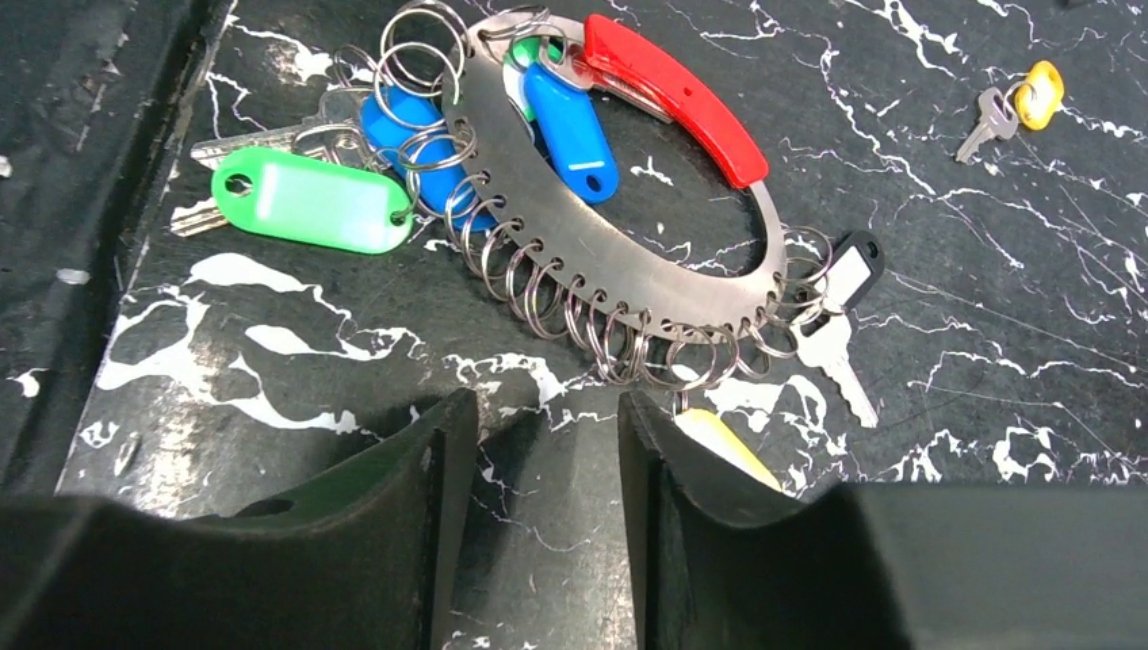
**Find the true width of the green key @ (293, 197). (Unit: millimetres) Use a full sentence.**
The green key @ (293, 197) has a width of 22 millimetres.

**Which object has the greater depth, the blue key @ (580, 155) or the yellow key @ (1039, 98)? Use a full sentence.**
Between the blue key @ (580, 155) and the yellow key @ (1039, 98), the greater distance from the camera belongs to the yellow key.

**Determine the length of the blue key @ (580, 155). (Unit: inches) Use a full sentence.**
The maximum extent of the blue key @ (580, 155) is roughly 1.7 inches.

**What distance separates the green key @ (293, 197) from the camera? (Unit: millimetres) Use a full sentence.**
In camera coordinates, the green key @ (293, 197) has a depth of 151 millimetres.

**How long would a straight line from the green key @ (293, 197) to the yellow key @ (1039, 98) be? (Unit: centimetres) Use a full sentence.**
The estimated distance from the yellow key @ (1039, 98) to the green key @ (293, 197) is 34.1 centimetres.

